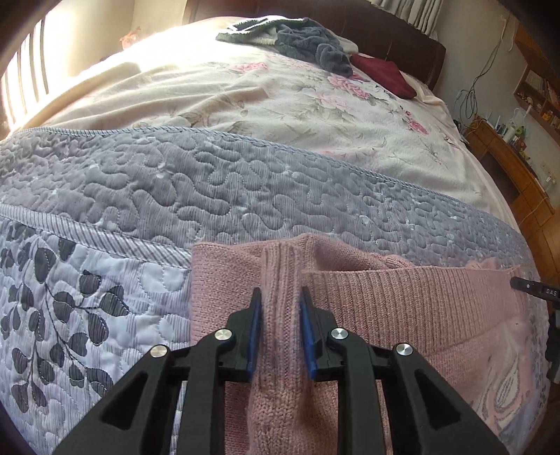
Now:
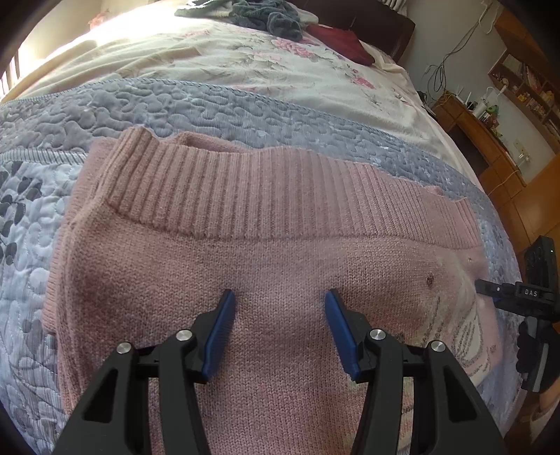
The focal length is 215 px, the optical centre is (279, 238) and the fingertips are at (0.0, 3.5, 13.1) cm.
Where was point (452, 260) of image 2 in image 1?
[504, 330]
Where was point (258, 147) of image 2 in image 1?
[366, 240]
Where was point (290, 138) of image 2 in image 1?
[387, 222]
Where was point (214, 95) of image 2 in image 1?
[312, 166]
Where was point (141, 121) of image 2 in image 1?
[241, 203]
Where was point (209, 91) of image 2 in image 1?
[305, 160]
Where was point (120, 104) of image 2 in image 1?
[205, 171]
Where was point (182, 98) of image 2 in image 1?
[282, 171]
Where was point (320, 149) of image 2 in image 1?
[412, 234]
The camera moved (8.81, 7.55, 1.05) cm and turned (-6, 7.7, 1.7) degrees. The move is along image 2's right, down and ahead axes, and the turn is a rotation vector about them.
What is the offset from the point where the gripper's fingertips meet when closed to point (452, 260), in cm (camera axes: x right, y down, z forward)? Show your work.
Match in image 1: (504, 330)
Lens distortion: too large to triangulate
Estimated depth ≈ 17.4 cm
Right of the camera ≈ 18.4 cm
Down from the camera ≈ 2.3 cm
Offset = (right, down, depth) - fingertips = (18.4, 2.3, 17.4) - (0.0, 3.5, 13.1) = (18.4, -1.2, 4.3) cm
If I closed now, would that point be between the fingertips? no
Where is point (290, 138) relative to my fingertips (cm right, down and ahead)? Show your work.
Match in image 1: (387, 222)
Lens distortion: too large to triangulate
Estimated depth ≈ 24.8 cm
Right of the camera ≈ 1.4 cm
Down from the camera ≈ -12.5 cm
Offset = (right, down, depth) - fingertips = (1.4, -12.5, 24.8) - (0.0, 3.5, 13.1) = (1.4, -16.0, 11.7) cm
If I closed now, would that point be between the fingertips? no
